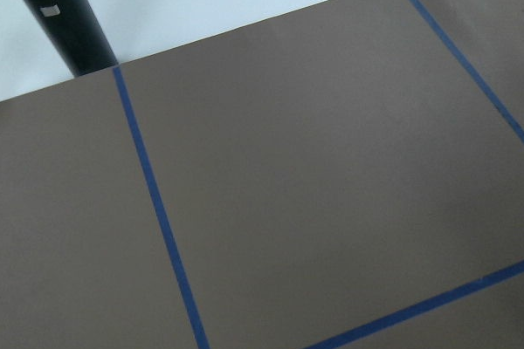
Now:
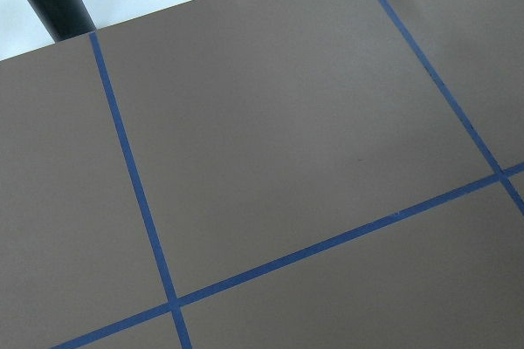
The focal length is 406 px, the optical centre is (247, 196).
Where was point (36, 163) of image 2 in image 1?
[53, 215]
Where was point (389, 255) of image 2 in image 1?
[474, 329]
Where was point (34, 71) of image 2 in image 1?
[52, 109]
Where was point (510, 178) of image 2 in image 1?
out of view
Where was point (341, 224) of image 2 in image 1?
[412, 290]
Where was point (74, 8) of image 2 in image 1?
[96, 39]
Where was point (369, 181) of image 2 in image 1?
[442, 237]
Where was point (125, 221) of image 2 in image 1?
[156, 285]
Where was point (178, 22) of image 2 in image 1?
[212, 54]
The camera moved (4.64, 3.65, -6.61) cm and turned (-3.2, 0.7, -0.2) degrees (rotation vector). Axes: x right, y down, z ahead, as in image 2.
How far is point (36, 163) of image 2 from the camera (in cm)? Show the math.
Same point in image 1: (53, 215)
Lens distortion: small
Corrected for the turn = (53, 215) rotated by (3.2, -0.7, 0.2) degrees = (47, 192)
Shift in y = 192 - 163 = 29 px
Pixels from centre = 192 - 196 = -4 px
Depth = (focal length * move down - pixels from centre * move ahead) / shift = (406 * 3.65 - (-4) * (-6.61)) / 29 = (1481.9 - 26.44) / 29 = 1455.46 / 29 = 50.2 cm
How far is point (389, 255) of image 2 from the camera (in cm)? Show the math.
Same point in image 1: (474, 329)
Lens distortion: small
Corrected for the turn = (474, 329) rotated by (3.2, -0.7, 0.2) degrees = (463, 304)
Shift in x = 463 - 389 = 74 px
Pixels from centre = 463 - 247 = 216 px
Depth = (focal length * move right - pixels from centre * move ahead) / shift = (406 * 4.64 - 216 * (-6.61)) / 74 = (1883.84 - (-1427.76)) / 74 = 3311.6 / 74 = 44.8 cm
